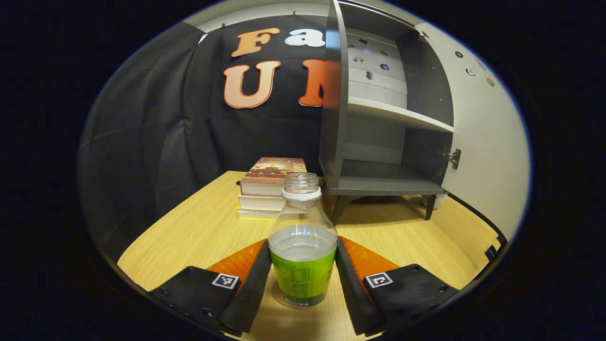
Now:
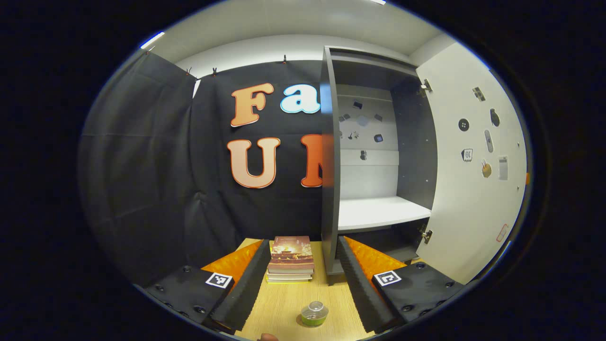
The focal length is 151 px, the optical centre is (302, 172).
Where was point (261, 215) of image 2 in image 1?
[249, 143]
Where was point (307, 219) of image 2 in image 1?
[301, 148]
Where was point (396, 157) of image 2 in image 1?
[404, 87]
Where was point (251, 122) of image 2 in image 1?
[252, 52]
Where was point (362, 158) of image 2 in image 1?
[368, 77]
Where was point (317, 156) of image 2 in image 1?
[319, 77]
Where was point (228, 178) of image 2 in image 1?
[219, 102]
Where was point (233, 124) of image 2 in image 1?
[233, 54]
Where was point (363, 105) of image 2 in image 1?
[368, 42]
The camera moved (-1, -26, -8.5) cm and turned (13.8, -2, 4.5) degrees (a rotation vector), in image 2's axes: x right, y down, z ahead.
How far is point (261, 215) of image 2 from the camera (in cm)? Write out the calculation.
Match in image 1: (249, 143)
Lens distortion: too large to triangulate
Estimated depth ~ 84.8 cm
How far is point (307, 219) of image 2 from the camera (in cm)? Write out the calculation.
Match in image 1: (301, 148)
Lens distortion: too large to triangulate
Estimated depth ~ 82.0 cm
